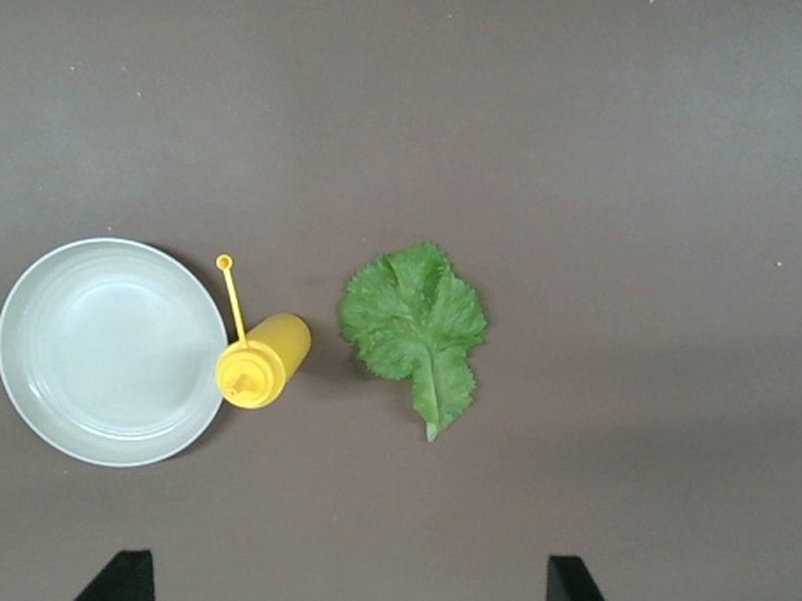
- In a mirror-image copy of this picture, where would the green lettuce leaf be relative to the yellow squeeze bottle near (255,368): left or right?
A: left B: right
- A
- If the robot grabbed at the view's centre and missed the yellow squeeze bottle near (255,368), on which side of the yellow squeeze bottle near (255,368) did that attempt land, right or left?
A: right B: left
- A
